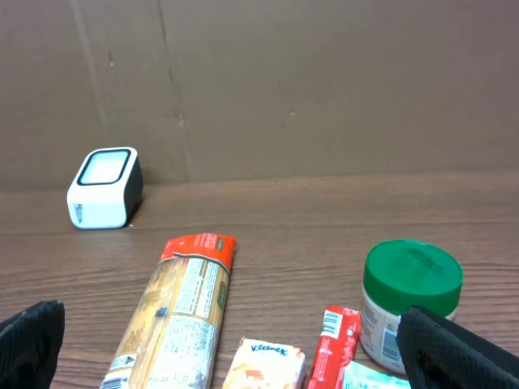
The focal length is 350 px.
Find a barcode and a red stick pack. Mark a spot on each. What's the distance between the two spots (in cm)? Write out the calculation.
Barcode: at (333, 318), depth ≈ 31.4 cm
Red stick pack: at (335, 352), depth ≈ 28.3 cm
Gap in the image plane ≈ 1.9 cm
Depth gap = 31.4 - 28.3 = 3.1 cm
Total distance = √(gap in the image plane² + depth gap²) = √(1.9² + 3.1²) = 3.6 cm
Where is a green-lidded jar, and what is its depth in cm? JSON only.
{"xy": [412, 275], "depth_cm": 25.0}
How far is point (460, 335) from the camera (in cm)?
7.2
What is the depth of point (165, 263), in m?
0.375
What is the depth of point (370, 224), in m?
0.466
